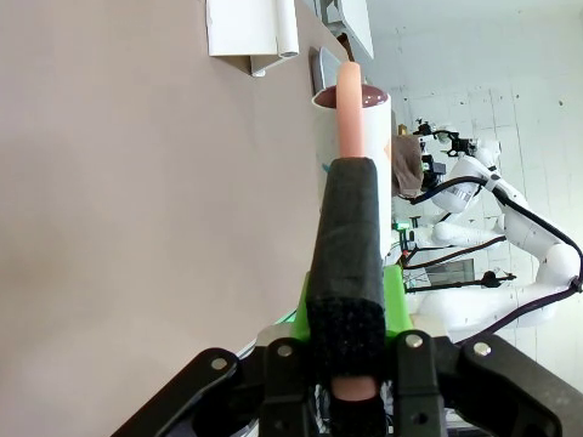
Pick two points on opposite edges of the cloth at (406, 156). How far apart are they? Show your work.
Real size ~ 14.3 cm
Edge pixels: (406, 135), (408, 194)
Apparent size = sqrt((408 - 406)**2 + (194 - 135)**2) = 59 px
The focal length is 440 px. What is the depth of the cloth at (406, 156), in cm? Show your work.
Distance from the camera = focal length * real size / apparent size = 440 * 14.3 / 59 = 106.6 cm
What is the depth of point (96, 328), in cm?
27.5
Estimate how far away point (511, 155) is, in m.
3.90
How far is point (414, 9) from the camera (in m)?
3.81
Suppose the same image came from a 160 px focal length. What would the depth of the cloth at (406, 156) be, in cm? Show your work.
Distance from the camera = focal length * real size / apparent size = 160 * 14.3 / 59 = 38.8 cm
